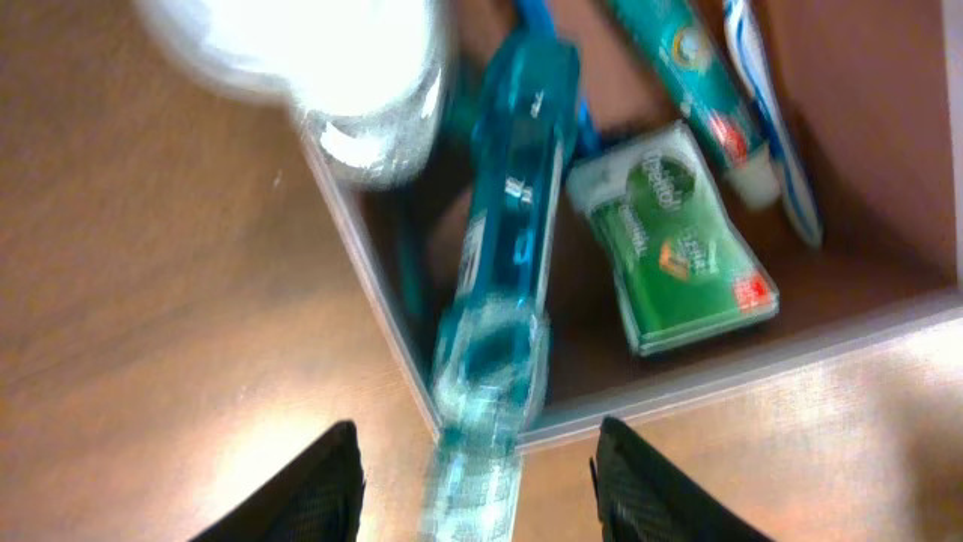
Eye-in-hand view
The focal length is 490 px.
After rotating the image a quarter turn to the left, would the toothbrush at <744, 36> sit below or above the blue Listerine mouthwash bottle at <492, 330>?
above
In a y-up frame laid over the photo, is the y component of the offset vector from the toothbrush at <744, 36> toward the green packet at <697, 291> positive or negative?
negative
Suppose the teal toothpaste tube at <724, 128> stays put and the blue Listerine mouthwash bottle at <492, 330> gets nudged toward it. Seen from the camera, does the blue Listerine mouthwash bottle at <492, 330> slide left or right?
right
